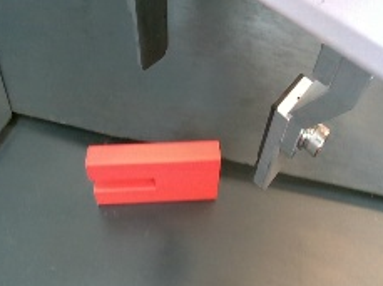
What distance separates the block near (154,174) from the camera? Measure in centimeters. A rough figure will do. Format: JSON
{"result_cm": 20}
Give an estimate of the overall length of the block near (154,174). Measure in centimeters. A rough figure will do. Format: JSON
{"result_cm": 10}
